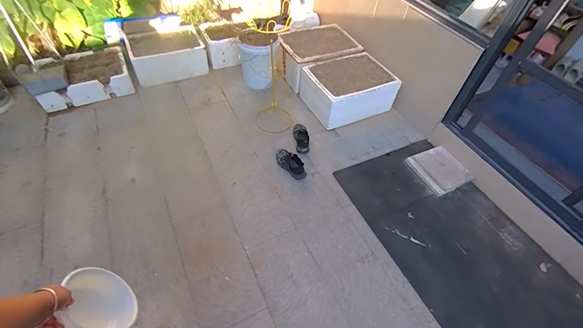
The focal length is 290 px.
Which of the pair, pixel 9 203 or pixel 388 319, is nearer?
pixel 388 319

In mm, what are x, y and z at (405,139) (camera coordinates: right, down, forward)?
(810, -172, 2086)

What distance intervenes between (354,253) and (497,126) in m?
1.71

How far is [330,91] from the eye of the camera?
77.77 inches

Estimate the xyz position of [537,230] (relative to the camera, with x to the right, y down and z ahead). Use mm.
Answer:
(1382, 373, 1658)

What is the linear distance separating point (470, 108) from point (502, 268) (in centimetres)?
95.6

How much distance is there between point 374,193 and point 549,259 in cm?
99.5

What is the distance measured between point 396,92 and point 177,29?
1888mm

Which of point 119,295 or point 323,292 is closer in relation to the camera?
point 119,295

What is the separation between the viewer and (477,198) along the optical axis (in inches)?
71.54

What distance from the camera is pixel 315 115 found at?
2.23 metres

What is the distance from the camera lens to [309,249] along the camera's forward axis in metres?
1.54

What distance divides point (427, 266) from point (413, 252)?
0.09 metres

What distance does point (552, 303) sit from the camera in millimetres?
1476

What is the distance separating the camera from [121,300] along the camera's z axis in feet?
2.43

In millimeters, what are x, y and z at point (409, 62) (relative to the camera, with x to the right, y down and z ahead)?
(865, -744, 2149)

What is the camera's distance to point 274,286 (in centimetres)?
141.7

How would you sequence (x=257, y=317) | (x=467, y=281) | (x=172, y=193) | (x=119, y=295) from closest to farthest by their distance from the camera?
(x=119, y=295) < (x=257, y=317) < (x=467, y=281) < (x=172, y=193)

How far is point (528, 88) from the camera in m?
2.28

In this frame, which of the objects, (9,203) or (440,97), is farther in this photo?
(440,97)

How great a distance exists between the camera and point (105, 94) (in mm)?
2090

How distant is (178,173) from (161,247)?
536mm

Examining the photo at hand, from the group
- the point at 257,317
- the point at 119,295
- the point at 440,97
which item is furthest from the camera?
the point at 440,97
